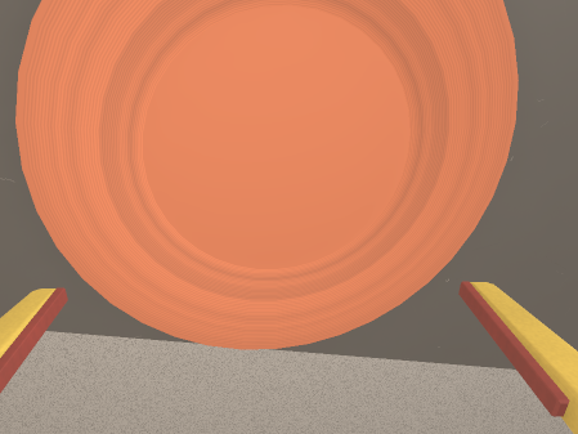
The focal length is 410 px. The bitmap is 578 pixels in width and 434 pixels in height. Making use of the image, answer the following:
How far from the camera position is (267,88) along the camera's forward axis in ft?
0.71

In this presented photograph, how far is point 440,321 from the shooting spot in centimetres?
32.9

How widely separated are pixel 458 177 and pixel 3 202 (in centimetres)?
26.6

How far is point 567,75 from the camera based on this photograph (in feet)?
0.83

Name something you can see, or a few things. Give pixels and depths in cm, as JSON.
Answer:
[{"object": "plate", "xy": [264, 146], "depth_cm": 23.1}]

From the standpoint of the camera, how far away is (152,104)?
0.21m

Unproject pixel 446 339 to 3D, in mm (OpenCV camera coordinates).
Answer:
(127, 99, 339)

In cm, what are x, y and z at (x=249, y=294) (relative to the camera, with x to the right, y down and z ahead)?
(-2.7, 5.1, 26.9)

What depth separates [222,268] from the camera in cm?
26.0

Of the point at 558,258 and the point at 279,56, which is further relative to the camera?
the point at 558,258

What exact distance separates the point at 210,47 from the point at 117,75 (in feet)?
0.16

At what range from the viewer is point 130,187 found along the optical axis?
22.3cm

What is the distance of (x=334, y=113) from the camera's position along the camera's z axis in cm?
23.1

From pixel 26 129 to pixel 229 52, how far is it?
0.11 meters

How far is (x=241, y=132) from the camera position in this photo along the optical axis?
0.738 ft

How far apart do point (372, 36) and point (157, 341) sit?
1.04 meters
